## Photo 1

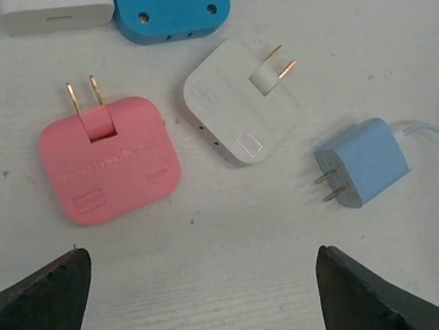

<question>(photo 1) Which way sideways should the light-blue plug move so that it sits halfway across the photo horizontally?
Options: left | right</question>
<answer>left</answer>
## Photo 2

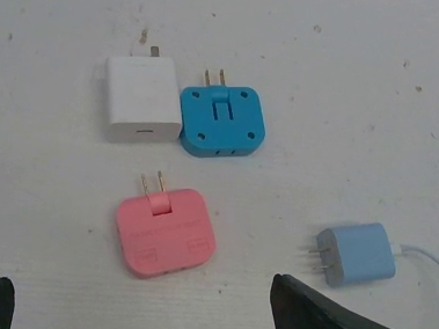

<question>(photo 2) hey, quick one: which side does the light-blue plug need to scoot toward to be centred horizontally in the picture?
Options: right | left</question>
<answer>left</answer>
